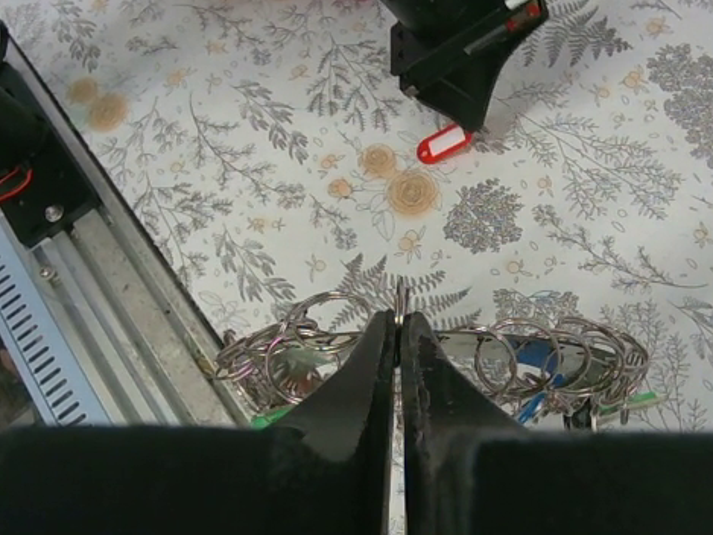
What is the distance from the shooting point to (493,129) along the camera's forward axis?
46.7 centimetres

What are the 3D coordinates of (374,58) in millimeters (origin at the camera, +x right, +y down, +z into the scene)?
(16, -183, 513)

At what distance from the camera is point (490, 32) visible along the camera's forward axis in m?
0.337

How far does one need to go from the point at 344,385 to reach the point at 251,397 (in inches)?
13.56

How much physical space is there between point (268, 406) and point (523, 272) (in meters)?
0.203

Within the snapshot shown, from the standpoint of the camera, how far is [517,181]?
1.468ft

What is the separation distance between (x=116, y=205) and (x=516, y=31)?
349mm

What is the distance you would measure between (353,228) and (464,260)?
0.292 ft

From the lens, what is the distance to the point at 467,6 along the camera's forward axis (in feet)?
1.096

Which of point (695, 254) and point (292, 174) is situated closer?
point (695, 254)

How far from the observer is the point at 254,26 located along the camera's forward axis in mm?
550

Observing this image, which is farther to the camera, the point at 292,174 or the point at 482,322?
the point at 292,174

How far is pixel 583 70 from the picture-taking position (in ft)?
1.544

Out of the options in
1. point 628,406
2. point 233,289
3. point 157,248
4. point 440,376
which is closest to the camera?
point 440,376

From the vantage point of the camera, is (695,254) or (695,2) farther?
(695,2)

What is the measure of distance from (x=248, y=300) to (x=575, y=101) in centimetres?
30.2

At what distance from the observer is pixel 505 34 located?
0.338 meters

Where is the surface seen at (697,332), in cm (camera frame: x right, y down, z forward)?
(23.0, 4.4, 38.5)

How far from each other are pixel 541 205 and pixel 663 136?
112 mm

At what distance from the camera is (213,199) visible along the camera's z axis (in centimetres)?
49.2

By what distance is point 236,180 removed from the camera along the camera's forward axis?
1.624 ft

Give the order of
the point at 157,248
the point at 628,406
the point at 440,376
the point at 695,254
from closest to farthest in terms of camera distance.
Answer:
the point at 440,376
the point at 628,406
the point at 695,254
the point at 157,248

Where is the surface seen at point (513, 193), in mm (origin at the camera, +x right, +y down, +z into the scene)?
(119, -56, 445)
